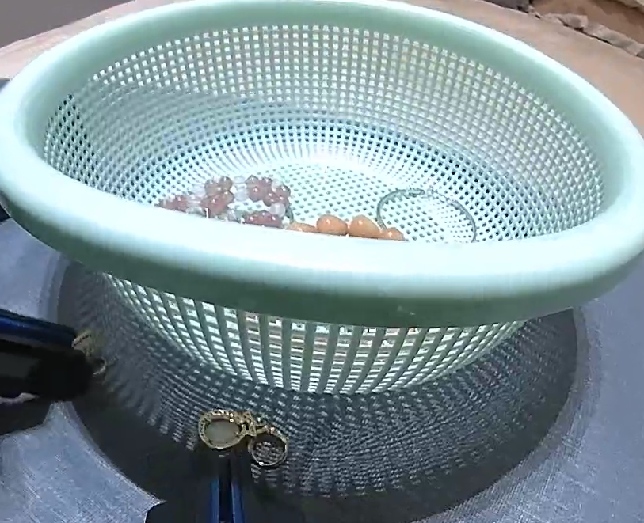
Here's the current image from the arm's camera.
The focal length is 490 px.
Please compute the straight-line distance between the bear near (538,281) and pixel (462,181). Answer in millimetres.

I don't see a bear.

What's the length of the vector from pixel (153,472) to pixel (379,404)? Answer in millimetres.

Roughly 68 mm.

